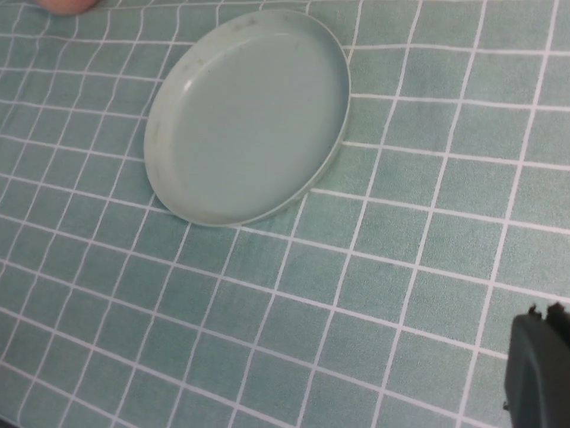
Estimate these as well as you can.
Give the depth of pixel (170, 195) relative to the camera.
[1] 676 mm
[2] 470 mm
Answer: 2
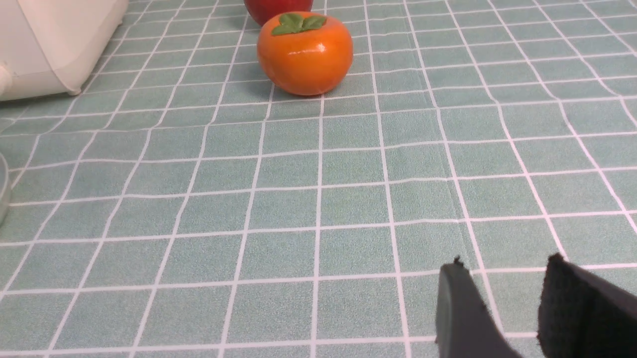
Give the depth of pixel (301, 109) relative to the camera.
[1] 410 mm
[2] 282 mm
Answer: 1
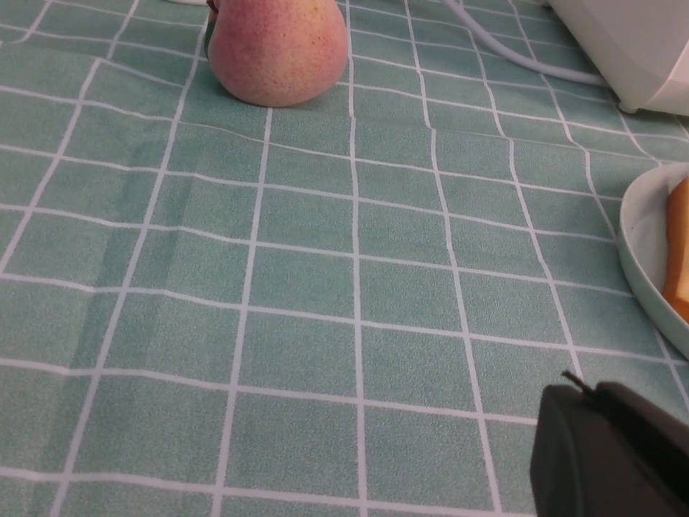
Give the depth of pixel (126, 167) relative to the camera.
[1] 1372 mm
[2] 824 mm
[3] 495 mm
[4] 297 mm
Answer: 4
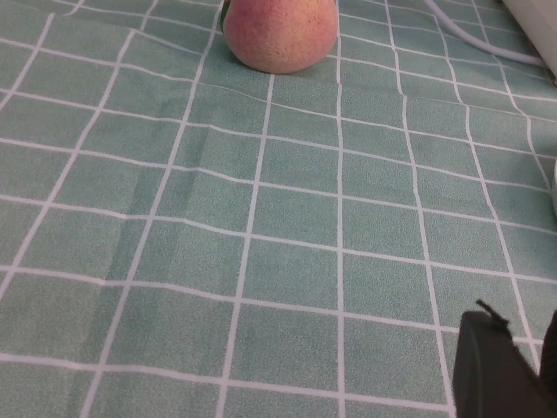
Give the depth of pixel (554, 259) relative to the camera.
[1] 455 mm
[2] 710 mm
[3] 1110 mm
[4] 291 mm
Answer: 4
